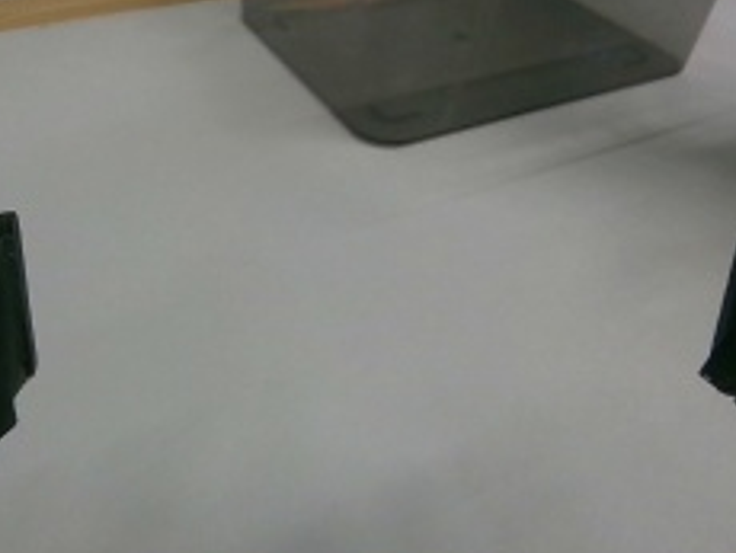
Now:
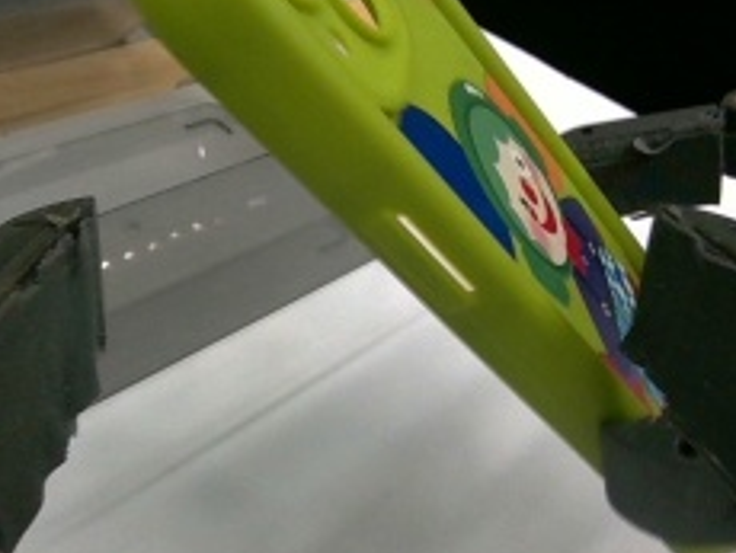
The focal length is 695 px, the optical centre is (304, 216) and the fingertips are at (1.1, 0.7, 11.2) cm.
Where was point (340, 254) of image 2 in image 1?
[644, 67]
